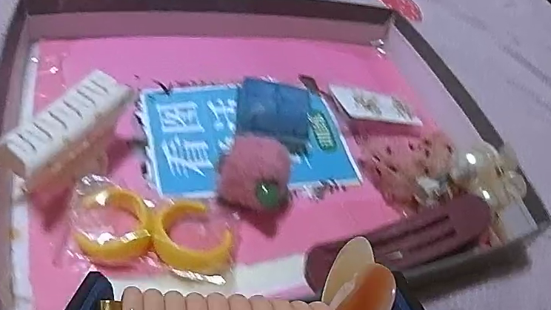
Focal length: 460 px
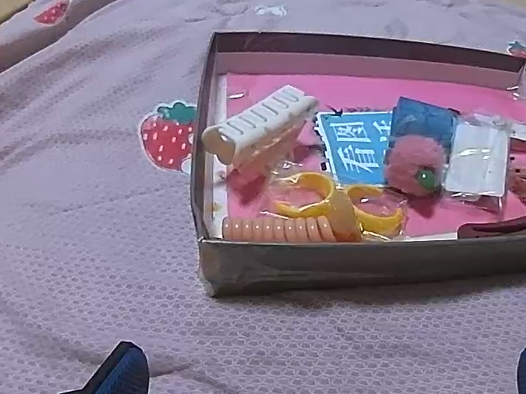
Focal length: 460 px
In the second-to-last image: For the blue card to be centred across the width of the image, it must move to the right.
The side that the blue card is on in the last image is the right.
